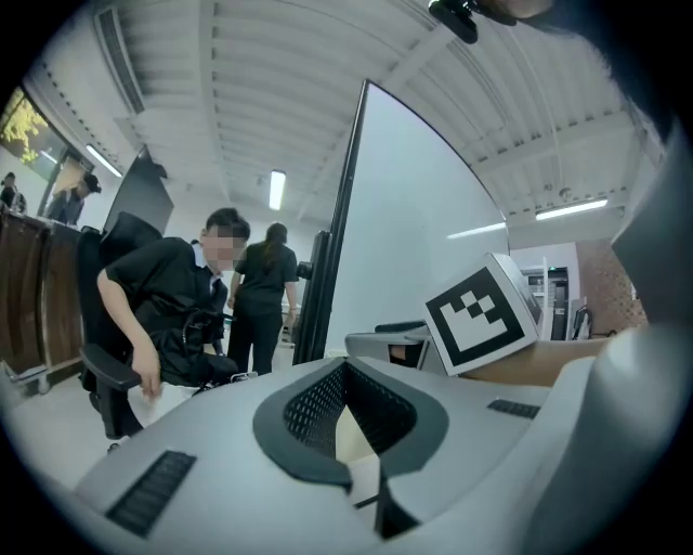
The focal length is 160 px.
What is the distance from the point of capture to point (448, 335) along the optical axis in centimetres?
9.2

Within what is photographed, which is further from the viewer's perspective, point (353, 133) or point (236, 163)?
point (236, 163)

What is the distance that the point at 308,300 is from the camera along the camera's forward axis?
0.216 meters

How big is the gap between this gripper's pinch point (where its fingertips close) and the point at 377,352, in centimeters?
5.2

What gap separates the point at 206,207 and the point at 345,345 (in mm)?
4267

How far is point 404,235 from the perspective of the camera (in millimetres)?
323

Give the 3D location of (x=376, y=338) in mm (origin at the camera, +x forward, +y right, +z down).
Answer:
(155, 29, 62)

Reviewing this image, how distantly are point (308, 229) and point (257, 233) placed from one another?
1.151 m

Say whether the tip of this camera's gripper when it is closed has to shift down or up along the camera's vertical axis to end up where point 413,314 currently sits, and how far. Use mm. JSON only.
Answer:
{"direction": "down", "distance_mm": 28}

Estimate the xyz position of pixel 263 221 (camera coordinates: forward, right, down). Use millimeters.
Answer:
(3276, -1840, -1205)

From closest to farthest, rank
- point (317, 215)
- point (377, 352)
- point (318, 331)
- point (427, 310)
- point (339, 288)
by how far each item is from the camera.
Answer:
point (427, 310) < point (377, 352) < point (318, 331) < point (339, 288) < point (317, 215)

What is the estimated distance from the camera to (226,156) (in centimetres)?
208.5

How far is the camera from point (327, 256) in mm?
230

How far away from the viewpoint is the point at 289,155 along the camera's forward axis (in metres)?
2.172

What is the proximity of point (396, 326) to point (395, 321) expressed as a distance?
6.7 cm

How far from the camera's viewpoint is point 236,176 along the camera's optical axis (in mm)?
2575

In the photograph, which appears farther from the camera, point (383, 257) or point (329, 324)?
point (383, 257)

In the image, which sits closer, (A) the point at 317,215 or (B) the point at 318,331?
(B) the point at 318,331

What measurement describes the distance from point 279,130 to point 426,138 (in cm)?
236.3

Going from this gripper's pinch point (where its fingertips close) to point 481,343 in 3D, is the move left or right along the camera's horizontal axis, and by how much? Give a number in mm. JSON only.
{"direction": "right", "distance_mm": 70}

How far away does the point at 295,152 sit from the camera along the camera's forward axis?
211.0 centimetres

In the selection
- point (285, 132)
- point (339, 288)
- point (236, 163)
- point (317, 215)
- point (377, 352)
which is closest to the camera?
point (377, 352)

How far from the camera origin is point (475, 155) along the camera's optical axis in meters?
1.646

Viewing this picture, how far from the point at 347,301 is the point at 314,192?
328.7 cm

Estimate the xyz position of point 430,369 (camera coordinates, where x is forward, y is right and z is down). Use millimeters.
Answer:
(102, 60, 67)

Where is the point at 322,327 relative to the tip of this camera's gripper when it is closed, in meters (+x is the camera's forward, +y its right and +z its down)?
(0.116, -0.044, 0.021)

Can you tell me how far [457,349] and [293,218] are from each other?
3.986 m
